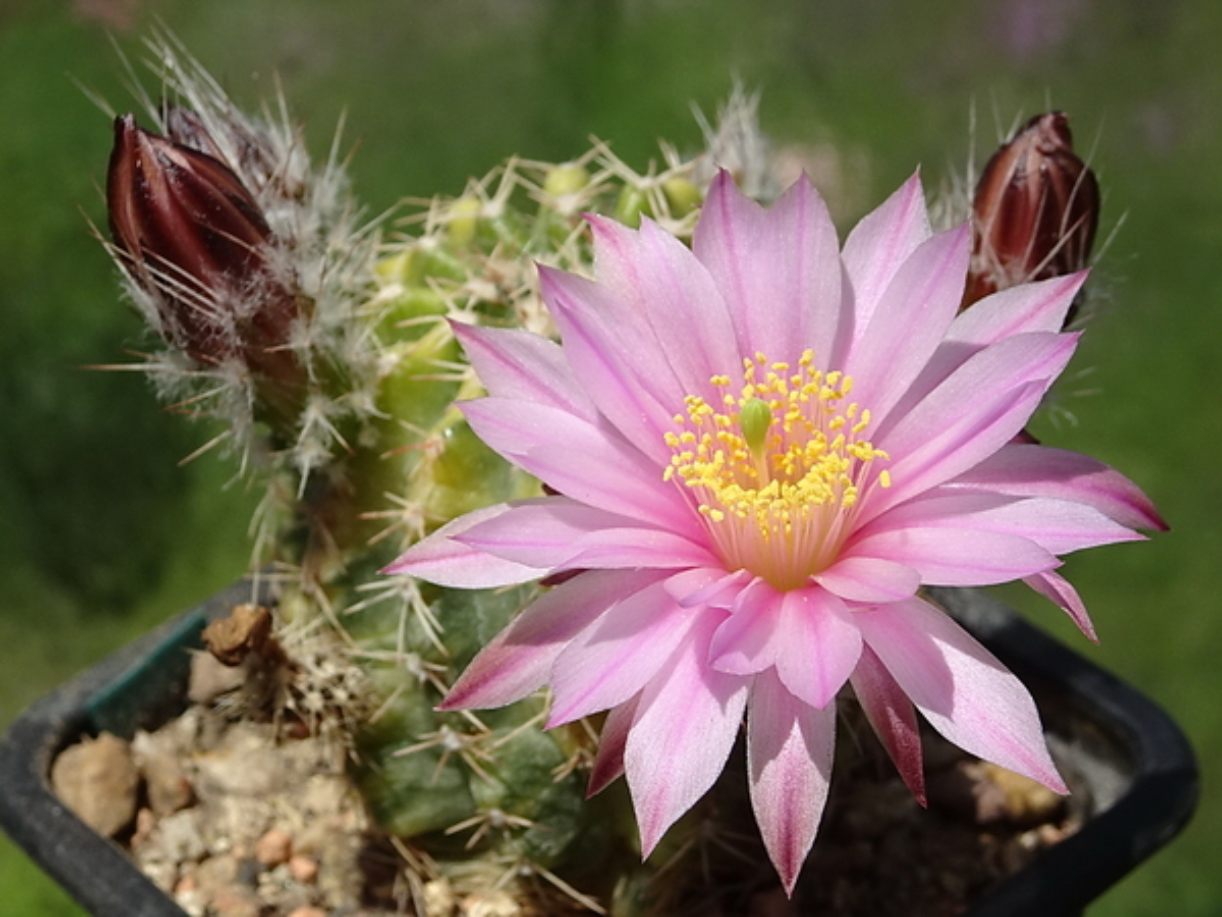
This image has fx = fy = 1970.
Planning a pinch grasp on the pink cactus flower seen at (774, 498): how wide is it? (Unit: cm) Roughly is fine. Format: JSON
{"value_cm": 5}

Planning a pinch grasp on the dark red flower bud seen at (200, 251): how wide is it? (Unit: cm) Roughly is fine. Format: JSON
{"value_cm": 1}

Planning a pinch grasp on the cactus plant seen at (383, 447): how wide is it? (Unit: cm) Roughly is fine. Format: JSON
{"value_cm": 5}

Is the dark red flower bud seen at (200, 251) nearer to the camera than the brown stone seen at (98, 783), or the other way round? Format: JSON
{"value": "dark red flower bud"}

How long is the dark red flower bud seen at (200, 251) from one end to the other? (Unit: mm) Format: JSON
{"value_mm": 23}

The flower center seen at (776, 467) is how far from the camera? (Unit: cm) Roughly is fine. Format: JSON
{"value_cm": 14}

